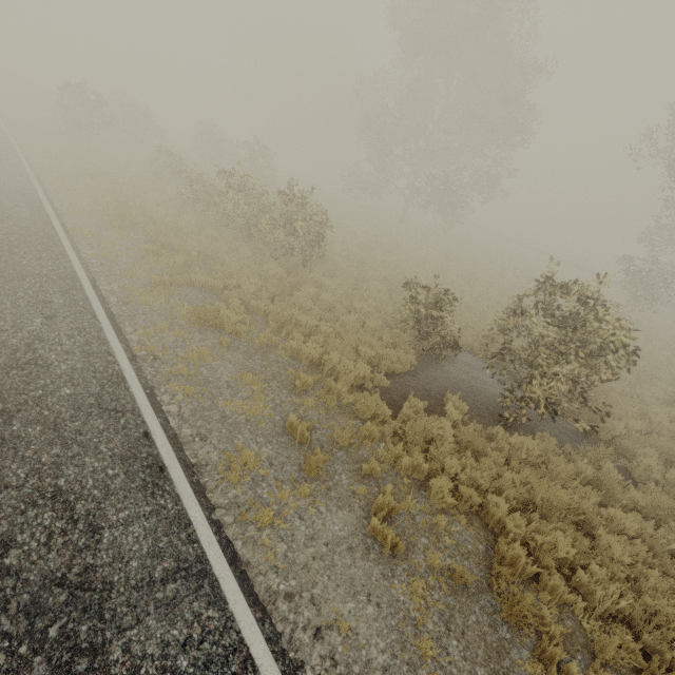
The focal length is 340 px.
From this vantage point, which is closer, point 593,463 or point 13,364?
point 13,364

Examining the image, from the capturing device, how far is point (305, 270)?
12.9 m

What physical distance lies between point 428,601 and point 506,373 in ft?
27.7

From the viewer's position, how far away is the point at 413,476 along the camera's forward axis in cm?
610

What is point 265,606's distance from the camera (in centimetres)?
381

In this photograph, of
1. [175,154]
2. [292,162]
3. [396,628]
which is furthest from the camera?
[292,162]

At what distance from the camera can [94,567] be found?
354 centimetres

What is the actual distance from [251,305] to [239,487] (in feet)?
18.9

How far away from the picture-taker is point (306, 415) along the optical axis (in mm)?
6660

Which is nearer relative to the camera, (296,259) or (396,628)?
(396,628)

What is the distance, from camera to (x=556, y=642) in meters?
4.28

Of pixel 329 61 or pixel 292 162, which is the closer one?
pixel 329 61

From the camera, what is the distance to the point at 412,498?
18.6 feet

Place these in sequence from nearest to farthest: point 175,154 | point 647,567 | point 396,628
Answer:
point 396,628 < point 647,567 < point 175,154

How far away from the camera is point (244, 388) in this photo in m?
6.81

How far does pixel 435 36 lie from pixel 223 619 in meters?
29.9

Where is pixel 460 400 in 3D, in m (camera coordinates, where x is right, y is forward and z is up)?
(3.04, 8.35, -1.55)
